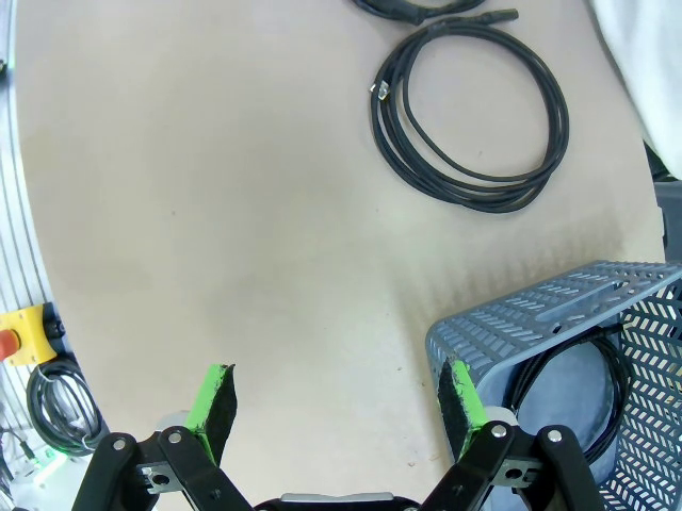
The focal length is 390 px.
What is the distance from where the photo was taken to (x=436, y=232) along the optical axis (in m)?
0.297

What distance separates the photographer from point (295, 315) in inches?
11.69

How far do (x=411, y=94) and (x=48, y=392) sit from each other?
1.933 feet

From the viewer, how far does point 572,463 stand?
0.073 meters

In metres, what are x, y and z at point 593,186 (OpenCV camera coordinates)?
(0.236, -0.072, 0.302)

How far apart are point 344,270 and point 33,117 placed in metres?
0.329

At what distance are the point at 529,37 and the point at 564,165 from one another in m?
0.125

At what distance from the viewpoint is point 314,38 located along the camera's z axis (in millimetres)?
275

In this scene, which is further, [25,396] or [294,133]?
[25,396]

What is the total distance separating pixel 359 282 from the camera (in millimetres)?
297

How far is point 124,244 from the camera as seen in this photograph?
28.2 cm

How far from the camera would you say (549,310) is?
23.2cm

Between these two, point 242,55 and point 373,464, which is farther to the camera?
point 373,464

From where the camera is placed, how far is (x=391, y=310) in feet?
0.988

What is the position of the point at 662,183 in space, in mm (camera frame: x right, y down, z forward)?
(342, -86, 302)

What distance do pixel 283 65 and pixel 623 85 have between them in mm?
343

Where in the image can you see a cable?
(474, 118)
